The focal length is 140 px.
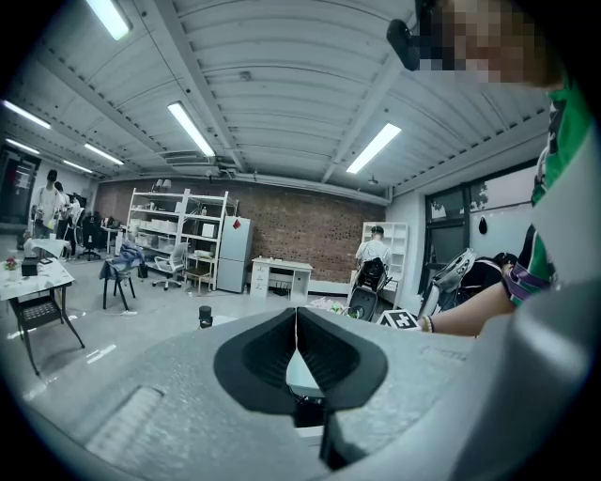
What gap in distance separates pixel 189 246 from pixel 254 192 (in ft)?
6.592

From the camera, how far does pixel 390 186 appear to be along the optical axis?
3184mm

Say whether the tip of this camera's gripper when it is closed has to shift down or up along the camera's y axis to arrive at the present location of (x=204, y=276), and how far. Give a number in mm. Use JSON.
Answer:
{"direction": "down", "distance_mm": 646}

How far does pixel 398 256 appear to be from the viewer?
2.733 meters

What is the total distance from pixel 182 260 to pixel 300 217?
2.843 m

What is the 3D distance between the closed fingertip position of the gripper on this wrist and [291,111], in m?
2.326

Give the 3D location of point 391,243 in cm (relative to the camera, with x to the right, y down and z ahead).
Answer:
(208.3, 10.5, 286.4)

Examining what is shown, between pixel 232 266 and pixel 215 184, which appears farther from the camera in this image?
pixel 215 184

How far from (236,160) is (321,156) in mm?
1777

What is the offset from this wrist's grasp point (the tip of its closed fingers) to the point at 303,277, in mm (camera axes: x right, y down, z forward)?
(117, 827, 3066)

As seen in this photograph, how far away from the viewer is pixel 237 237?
2702mm

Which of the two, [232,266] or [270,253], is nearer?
[232,266]

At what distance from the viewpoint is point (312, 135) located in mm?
2022

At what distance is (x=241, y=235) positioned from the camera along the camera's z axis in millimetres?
2712

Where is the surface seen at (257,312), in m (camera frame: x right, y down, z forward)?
(-0.673, 1.221, 2.166)

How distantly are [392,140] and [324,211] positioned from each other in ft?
7.123

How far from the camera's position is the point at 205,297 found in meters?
2.228

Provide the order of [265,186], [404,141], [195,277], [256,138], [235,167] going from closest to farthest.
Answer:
[404,141] → [256,138] → [195,277] → [235,167] → [265,186]

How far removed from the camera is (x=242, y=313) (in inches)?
80.46

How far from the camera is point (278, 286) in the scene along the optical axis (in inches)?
129.90

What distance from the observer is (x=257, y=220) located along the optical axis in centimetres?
337.2

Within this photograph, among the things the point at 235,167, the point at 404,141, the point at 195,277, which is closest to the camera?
the point at 404,141

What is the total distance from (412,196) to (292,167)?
2.859 metres

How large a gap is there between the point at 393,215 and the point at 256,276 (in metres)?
3.642

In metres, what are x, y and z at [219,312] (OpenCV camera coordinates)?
(-1.224, 1.138, 1.900)

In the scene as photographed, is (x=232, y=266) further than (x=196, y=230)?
No

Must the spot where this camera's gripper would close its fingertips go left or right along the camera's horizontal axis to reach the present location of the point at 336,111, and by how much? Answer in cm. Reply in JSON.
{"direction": "right", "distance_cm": 49.5}
